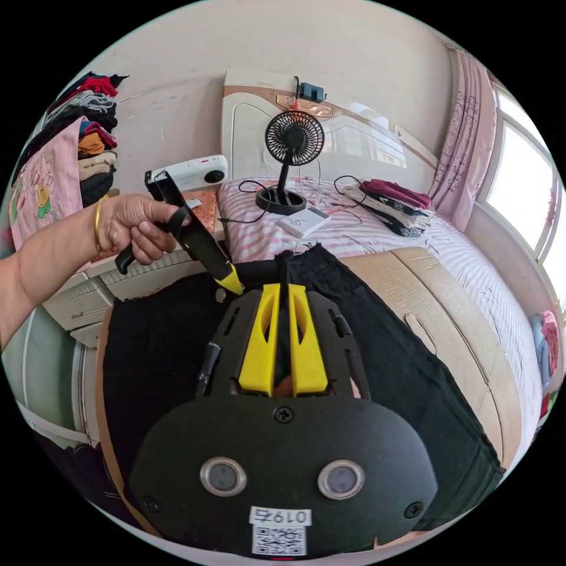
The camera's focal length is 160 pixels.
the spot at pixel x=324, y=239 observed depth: 0.618 meters.
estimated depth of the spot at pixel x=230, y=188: 0.872 meters.
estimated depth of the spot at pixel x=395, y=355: 0.300 meters.
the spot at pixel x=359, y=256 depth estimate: 0.563 meters.
